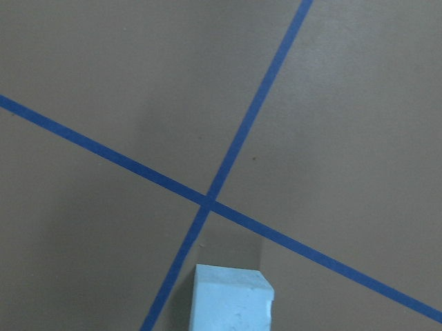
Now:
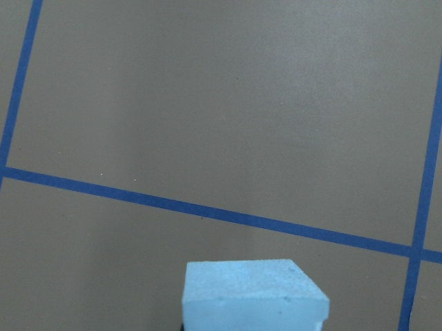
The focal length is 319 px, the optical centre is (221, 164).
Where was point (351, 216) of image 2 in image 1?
[159, 154]
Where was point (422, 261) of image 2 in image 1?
[211, 212]
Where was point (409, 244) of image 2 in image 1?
[205, 193]
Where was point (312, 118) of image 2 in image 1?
[150, 53]
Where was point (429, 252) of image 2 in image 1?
[220, 205]
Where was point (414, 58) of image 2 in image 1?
[262, 25]
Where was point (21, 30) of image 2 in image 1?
out of view
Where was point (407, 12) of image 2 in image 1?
out of view
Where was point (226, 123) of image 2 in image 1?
[66, 32]
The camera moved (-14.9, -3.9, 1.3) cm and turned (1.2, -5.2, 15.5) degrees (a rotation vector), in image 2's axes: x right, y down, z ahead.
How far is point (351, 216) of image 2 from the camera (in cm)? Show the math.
In image 1: (159, 154)
Lens distortion: small
Corrected for the turn = (159, 154) rotated by (-1.2, 5.2, -15.5) degrees = (189, 174)
Parallax in x = 189 - 351 = -162 px
Pixels from centre = 189 - 221 = -32 px
Depth = (focal length × move right - pixels from centre × move ahead) / parallax = (319 × (-14.9) - (-32) × 1.3) / (-162) = (-4753.1 - (-41.6)) / (-162) = -4711.5 / (-162) = 29.1 cm
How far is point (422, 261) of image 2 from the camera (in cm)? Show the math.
In image 1: (211, 212)
Lens distortion: small
Corrected for the turn = (211, 212) rotated by (-1.2, 5.2, -15.5) degrees = (254, 216)
Parallax in x = 254 - 422 = -168 px
Pixels from centre = 254 - 221 = 33 px
Depth = (focal length × move right - pixels from centre × move ahead) / parallax = (319 × (-14.9) - 33 × 1.3) / (-168) = (-4753.1 - 42.9) / (-168) = -4796 / (-168) = 28.5 cm
